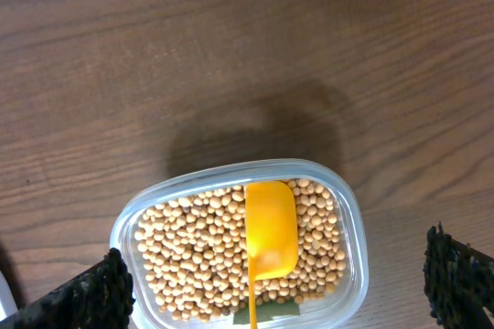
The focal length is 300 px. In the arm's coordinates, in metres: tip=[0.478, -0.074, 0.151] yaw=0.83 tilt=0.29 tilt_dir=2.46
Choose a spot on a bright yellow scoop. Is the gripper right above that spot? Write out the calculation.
Bright yellow scoop: at (270, 206)
Where the gripper would land: (269, 196)
Error right in the picture: about 0.000 m
Error up in the picture: about -0.006 m
Picture right, in the arm's axes = (cos(yaw), sin(yaw)) = (cos(0.83), sin(0.83)) = (0.675, 0.738)
Picture up, in the arm's axes = (-sin(yaw), cos(yaw)) = (-0.738, 0.675)
Move = error right * picture right + error up * picture up = 0.000 * (0.675, 0.738) + (-0.006) * (-0.738, 0.675) = (0.004, -0.004) m
Goal = tip + move = (0.478, -0.074) + (0.004, -0.004) = (0.482, -0.078) m
Distance to move = sqrt(0.004^2 + (-0.004)^2) = 0.006 m
Lined up (within 0.02 m)? 0.006 < 0.02, so yes
